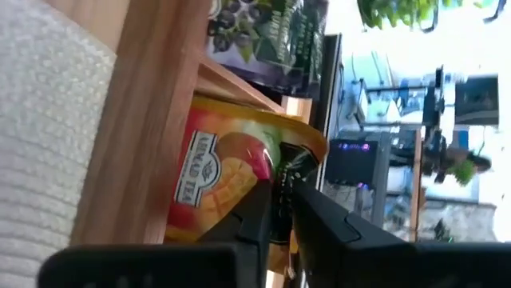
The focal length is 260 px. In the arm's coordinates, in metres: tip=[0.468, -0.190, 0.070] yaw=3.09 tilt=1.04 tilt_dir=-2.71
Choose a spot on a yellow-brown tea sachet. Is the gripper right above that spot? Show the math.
Yellow-brown tea sachet: pixel (224, 171)
Where the gripper would land: (176, 180)
Offset right in the image: about -0.014 m, ignoring height (the point only appears right of the landing spot because of the viewpoint)
Offset up in the image: about 0.007 m
Image right, in the arm's axes = (cos(yaw), sin(yaw)) = (cos(3.09), sin(3.09)) = (-0.999, 0.052)
Image up, in the arm's axes = (-sin(yaw), cos(yaw)) = (-0.052, -0.999)
Move = offset right * image right + offset up * image up = -0.014 * (-0.999, 0.052) + 0.007 * (-0.052, -0.999) = (0.014, -0.008) m
Goal = tip + move = (0.468, -0.190) + (0.014, -0.008) = (0.482, -0.198) m
Length of the move = sqrt(0.014^2 + (-0.008)^2) = 0.016 m
Lined up (within 0.02 m)? 0.016 < 0.02, so yes
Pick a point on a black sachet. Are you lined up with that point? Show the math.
Black sachet: pixel (267, 33)
Where the gripper would land: (176, 180)
Offset right in the image: about 0.015 m
Offset up in the image: about 0.079 m
Image right, in the arm's axes = (cos(yaw), sin(yaw)) = (cos(3.09), sin(3.09)) = (-0.999, 0.052)
Image up, in the arm's axes = (-sin(yaw), cos(yaw)) = (-0.052, -0.999)
Move = offset right * image right + offset up * image up = 0.015 * (-0.999, 0.052) + 0.079 * (-0.052, -0.999) = (-0.019, -0.078) m
Goal = tip + move = (0.468, -0.190) + (-0.019, -0.078) = (0.449, -0.268) m
Length of the move = sqrt((-0.019)^2 + (-0.078)^2) = 0.080 m
Lined up (within 0.02 m)? 0.080 >= 0.02, so no
